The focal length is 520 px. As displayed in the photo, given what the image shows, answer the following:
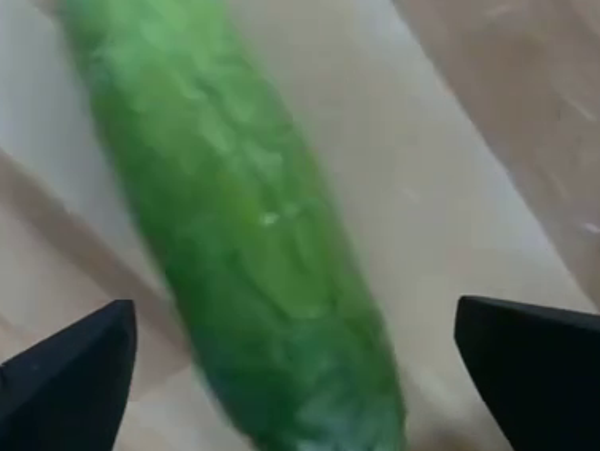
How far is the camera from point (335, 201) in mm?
135

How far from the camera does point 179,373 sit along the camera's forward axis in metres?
0.169

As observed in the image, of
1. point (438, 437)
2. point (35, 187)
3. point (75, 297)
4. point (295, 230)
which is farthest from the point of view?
point (438, 437)

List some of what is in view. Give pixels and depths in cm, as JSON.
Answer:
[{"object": "green cucumber", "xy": [228, 230], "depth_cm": 9.7}]

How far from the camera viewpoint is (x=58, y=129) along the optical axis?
0.121 meters

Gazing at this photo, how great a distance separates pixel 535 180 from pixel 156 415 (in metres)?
0.143

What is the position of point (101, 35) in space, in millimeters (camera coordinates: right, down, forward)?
(-34, -33, 86)

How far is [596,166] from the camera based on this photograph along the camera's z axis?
13.2 centimetres

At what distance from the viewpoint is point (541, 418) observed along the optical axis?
3.32 inches

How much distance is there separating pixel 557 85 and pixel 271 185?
7.0 centimetres

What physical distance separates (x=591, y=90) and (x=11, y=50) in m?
0.130

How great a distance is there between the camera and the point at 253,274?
0.100 meters

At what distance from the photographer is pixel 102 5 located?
8.5 centimetres

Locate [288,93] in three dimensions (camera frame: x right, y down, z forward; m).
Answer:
(-0.003, -0.030, 0.119)

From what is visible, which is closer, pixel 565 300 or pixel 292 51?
pixel 292 51

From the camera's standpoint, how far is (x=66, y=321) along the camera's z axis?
154 millimetres

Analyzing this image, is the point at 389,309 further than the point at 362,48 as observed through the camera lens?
Yes
